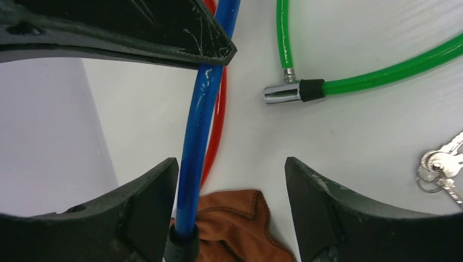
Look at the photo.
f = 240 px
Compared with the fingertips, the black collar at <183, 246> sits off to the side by 1.1 inches to the left.
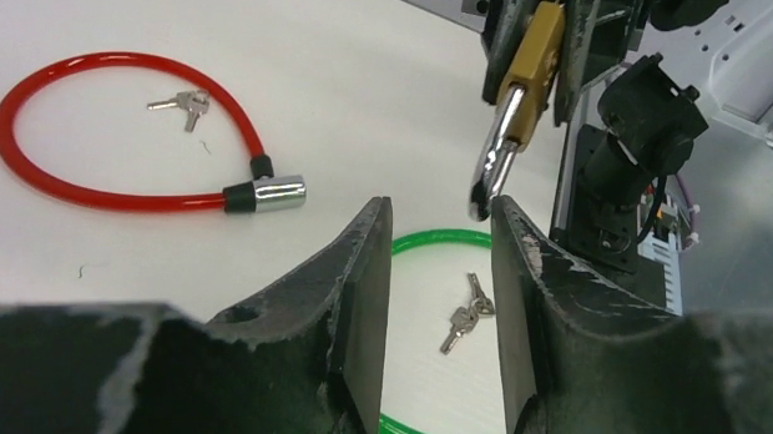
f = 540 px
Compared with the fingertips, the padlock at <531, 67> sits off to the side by 1.0 inches to the right.
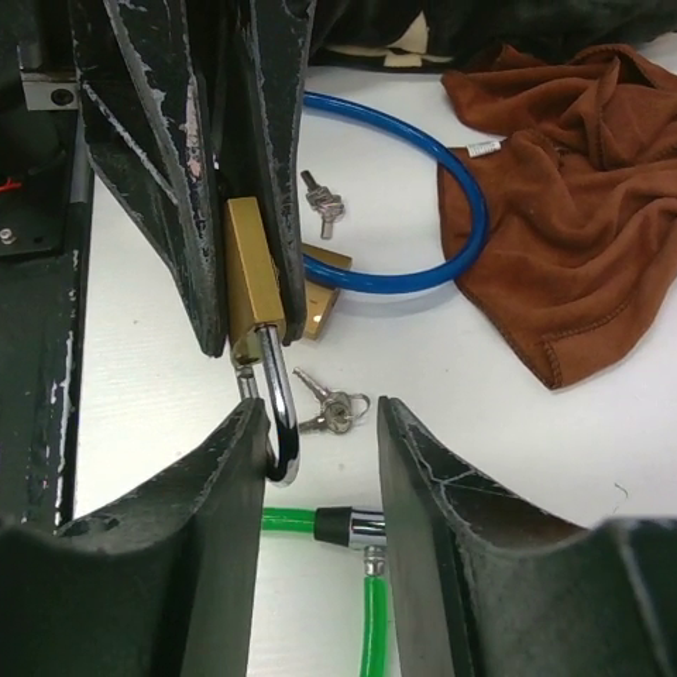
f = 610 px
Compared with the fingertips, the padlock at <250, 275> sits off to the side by 0.6 inches to the left.
